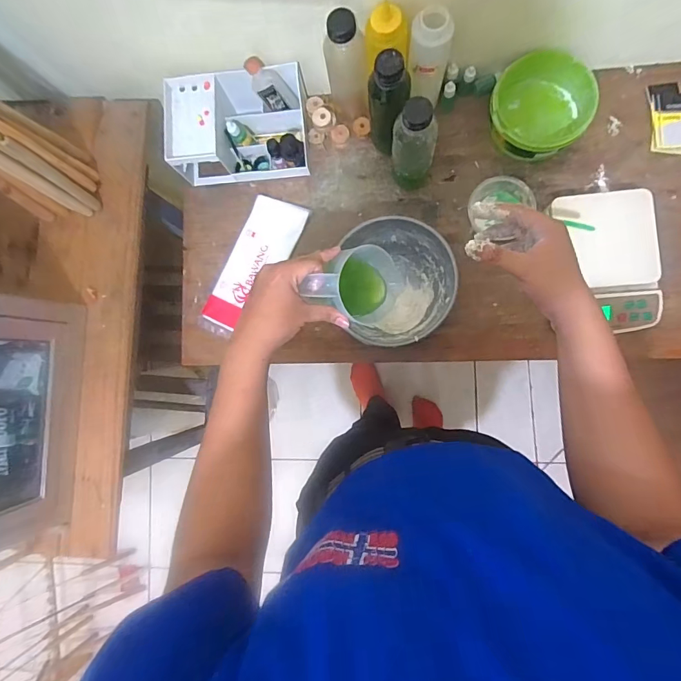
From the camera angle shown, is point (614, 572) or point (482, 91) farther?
point (482, 91)

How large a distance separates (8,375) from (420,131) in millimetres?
716

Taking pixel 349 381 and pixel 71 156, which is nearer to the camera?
pixel 71 156

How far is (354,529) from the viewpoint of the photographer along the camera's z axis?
0.341m

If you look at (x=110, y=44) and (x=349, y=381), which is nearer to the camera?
(x=110, y=44)

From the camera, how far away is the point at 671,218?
662mm

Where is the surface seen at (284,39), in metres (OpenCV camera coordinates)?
(-0.091, -0.490, 0.664)

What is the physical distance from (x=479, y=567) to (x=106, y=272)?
2.329 feet

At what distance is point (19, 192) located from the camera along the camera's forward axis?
0.618 m

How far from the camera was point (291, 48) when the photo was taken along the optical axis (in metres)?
0.678

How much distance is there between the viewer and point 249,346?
44.7 cm

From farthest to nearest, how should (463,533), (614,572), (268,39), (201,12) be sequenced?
(268,39) → (201,12) → (463,533) → (614,572)

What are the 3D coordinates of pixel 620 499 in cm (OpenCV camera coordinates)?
(26.3, 14.9, 38.4)

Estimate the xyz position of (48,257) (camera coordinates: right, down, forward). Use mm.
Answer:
(-504, -143, 705)

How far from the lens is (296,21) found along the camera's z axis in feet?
2.115

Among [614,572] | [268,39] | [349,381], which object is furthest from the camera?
[349,381]

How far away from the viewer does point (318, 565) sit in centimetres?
28.4

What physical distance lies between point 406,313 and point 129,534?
4.798ft

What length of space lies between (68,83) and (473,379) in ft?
4.261

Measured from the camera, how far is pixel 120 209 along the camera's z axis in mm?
706

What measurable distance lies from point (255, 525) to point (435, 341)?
1.398 feet

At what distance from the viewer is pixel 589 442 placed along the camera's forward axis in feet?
1.367

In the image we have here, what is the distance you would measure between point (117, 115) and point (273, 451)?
1094 millimetres
